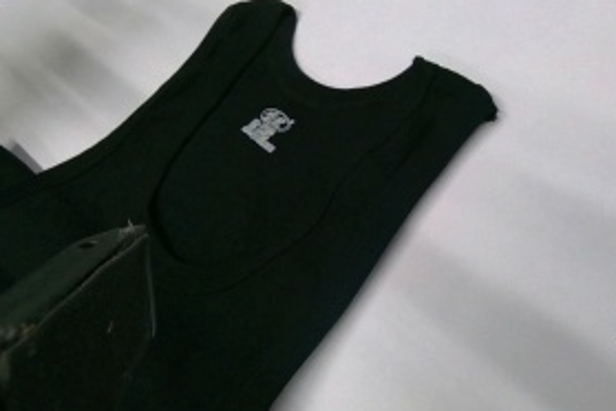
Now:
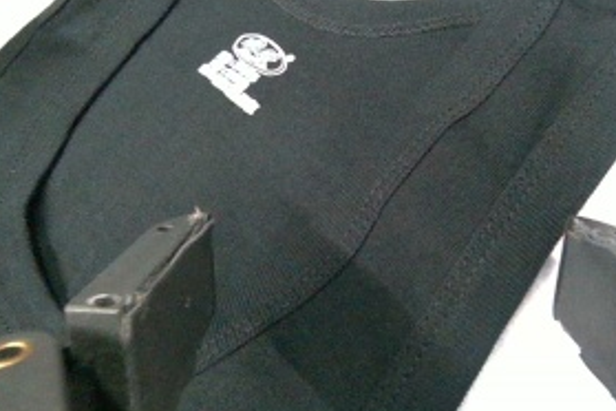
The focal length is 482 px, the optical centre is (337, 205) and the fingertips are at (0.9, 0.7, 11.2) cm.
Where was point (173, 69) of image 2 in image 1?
[227, 129]
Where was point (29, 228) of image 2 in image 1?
[151, 217]
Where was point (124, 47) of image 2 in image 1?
[199, 117]
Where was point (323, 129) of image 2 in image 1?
[308, 159]
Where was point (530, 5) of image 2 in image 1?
[413, 92]
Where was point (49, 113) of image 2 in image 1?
[157, 155]
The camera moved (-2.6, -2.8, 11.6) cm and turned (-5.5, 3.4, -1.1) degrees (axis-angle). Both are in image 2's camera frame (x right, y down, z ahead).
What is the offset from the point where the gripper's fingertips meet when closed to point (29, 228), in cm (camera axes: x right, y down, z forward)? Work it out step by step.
Match in image 1: (151, 217)
Lens distortion: small
Without the rotation = (151, 217) rotated by (5.5, -3.4, 1.1) degrees = (117, 166)
Disparity in x = 117 - 29 = 88 px
Pixels from centre = 117 - 337 = -220 px
Depth = (focal length * move right - pixels from centre * move ahead) / disparity = (482 * (-2.6) - (-220) * 11.6) / 88 = (-1253.2 - (-2552)) / 88 = 1298.8 / 88 = 14.8 cm
Right of the camera = (x - centre x) * depth / focal length = (29 - 337) * 14.8 / 482 = -9.5 cm
Down from the camera = (y - centre y) * depth / focal length = (228 - 205) * 14.8 / 482 = 0.7 cm
Offset = (right, down, depth) - fingertips = (-9.5, 0.7, 14.8) - (0.9, 0.7, 11.2) = (-10.4, 0.0, 3.6) cm
Between the fingers? no
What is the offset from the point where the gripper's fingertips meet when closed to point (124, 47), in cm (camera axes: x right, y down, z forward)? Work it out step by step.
Match in image 1: (199, 117)
Lens distortion: small
Without the rotation = (199, 117) rotated by (5.5, -3.4, 1.1) degrees = (166, 63)
Disparity in x = 166 - 124 = 42 px
Pixels from centre = 166 - 337 = -171 px
Depth = (focal length * move right - pixels from centre * move ahead) / disparity = (482 * (-2.6) - (-171) * 11.6) / 42 = (-1253.2 - (-1983.6)) / 42 = 730.4 / 42 = 17.4 cm
Right of the camera = (x - centre x) * depth / focal length = (124 - 337) * 17.4 / 482 = -7.7 cm
Down from the camera = (y - centre y) * depth / focal length = (47 - 205) * 17.4 / 482 = -5.7 cm
Offset = (right, down, depth) - fingertips = (-7.7, -5.7, 17.4) - (0.9, 0.7, 11.2) = (-8.6, -6.4, 6.2) cm
Between the fingers? no
